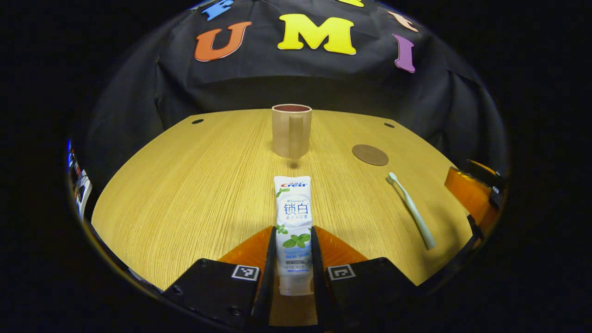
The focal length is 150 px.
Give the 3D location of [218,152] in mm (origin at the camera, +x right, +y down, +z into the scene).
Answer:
(-166, -45, 290)

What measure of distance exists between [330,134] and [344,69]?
1.401ft

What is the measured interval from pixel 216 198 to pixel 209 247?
8.2 cm

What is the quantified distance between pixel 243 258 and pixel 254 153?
0.24 meters

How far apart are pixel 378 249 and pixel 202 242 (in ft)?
0.68

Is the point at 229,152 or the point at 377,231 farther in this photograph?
the point at 229,152

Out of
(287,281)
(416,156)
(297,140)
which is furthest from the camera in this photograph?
(416,156)

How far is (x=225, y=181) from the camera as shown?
21.6 cm

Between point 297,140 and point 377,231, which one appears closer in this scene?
point 377,231

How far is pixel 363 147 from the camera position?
0.33 m

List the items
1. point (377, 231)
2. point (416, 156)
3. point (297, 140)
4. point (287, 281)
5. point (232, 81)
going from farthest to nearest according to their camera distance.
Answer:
point (232, 81) → point (416, 156) → point (297, 140) → point (377, 231) → point (287, 281)

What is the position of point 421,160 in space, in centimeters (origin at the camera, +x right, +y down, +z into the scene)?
(35.0, -3.1, 29.8)

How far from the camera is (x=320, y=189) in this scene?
0.693ft

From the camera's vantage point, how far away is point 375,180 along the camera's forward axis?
0.23 metres

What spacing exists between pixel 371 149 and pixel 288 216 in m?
0.29

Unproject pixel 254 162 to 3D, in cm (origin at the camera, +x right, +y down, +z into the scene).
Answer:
(-7.4, -1.6, 26.3)

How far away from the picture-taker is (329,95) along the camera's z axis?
56.6 centimetres

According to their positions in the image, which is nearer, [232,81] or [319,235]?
[319,235]

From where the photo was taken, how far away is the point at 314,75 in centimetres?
50.5

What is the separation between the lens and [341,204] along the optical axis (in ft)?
0.62

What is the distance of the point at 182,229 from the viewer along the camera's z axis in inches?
5.34

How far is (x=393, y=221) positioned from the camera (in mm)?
161

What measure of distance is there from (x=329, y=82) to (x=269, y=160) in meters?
0.53
